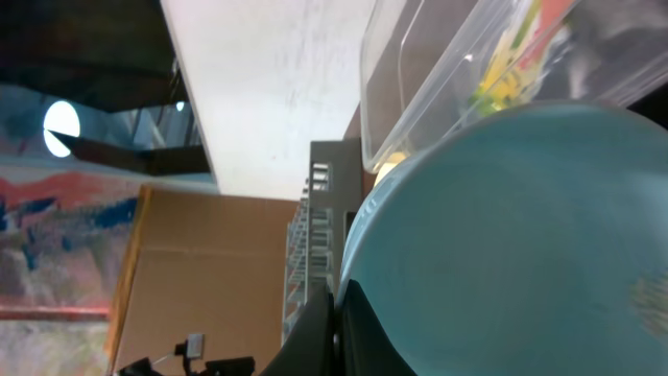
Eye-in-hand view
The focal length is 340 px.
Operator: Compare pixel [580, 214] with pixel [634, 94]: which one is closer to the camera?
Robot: pixel [580, 214]
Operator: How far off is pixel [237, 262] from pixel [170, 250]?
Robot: approximately 233 mm
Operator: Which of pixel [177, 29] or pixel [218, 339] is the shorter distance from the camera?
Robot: pixel [177, 29]
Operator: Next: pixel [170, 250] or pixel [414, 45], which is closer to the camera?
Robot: pixel [414, 45]
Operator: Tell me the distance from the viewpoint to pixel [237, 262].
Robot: approximately 1146 mm
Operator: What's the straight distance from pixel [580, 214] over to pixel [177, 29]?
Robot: approximately 617 mm
